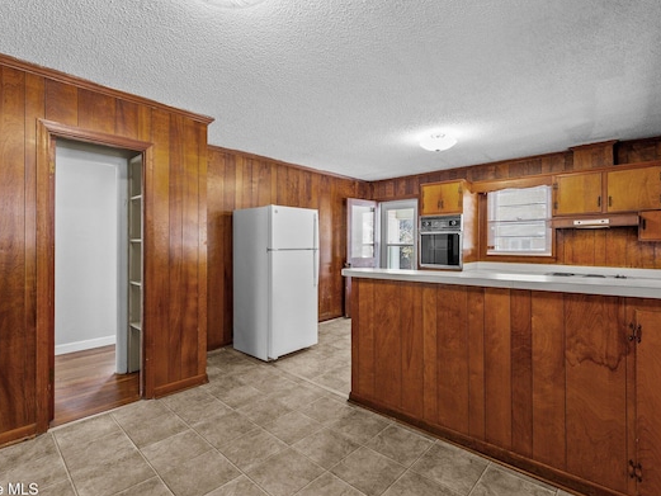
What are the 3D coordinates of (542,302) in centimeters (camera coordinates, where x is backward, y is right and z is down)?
(-187, 116, 30)

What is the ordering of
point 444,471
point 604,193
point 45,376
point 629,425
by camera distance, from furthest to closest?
point 604,193 → point 45,376 → point 444,471 → point 629,425

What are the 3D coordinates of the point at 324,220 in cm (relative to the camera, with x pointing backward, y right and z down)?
(-556, -11, -47)

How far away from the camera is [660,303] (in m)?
1.56

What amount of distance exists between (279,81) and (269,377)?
2.61 meters

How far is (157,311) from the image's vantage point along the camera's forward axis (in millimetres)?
2809

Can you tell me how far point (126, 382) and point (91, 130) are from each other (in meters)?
2.23

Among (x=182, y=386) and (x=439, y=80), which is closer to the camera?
(x=439, y=80)

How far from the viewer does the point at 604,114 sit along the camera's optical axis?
304cm

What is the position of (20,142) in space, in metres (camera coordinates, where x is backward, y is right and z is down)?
(-2.20, -2.04, -0.69)

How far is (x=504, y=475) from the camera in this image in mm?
1906

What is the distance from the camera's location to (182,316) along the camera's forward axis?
116 inches

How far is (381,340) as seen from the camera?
2574 mm

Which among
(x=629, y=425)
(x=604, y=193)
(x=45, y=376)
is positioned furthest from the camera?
(x=604, y=193)

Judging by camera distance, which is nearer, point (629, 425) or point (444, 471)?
point (629, 425)

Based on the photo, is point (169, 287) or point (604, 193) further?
point (604, 193)

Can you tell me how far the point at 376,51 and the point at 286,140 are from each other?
1947 mm

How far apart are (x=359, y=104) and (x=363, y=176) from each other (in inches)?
122

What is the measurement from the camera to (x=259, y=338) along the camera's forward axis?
3770mm

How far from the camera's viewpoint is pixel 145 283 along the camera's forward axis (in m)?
2.75

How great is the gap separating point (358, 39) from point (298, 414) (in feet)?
8.48

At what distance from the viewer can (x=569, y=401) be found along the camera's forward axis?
1791mm

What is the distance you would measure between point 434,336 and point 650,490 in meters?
1.17
